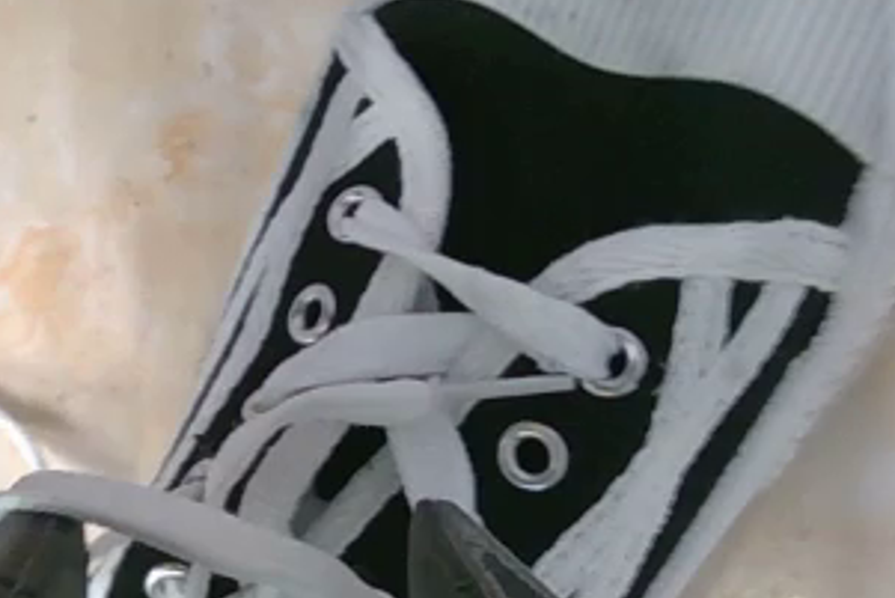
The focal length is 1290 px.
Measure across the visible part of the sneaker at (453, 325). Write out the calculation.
Real size ≈ 8.0 cm
Opposite edges: (271, 200), (734, 518)
Apparent size = √((734 − 271)² + (518 − 200)²) = 562 px
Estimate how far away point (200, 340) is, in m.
0.260
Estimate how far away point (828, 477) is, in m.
0.196
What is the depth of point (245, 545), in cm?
15.0
